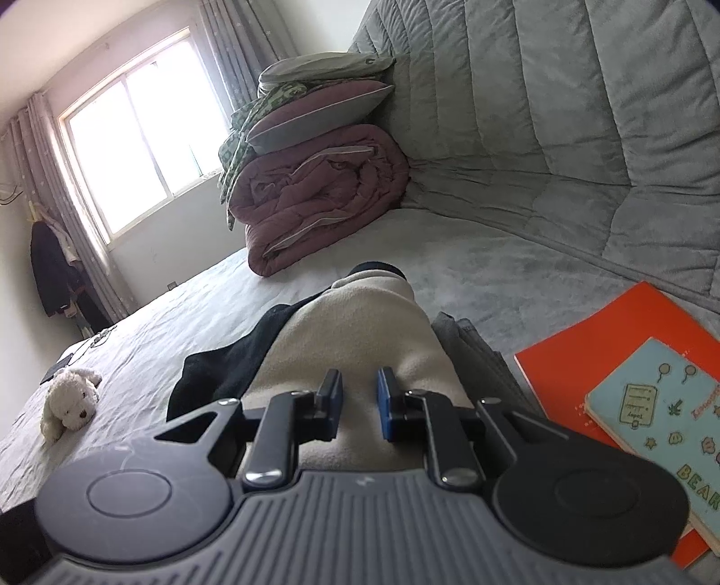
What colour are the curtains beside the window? Grey
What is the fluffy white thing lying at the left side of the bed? A plush toy
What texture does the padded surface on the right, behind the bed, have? It is quilted, with stitched lines dividing it into puffy panels.
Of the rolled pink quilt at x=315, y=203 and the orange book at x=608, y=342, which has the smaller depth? orange book
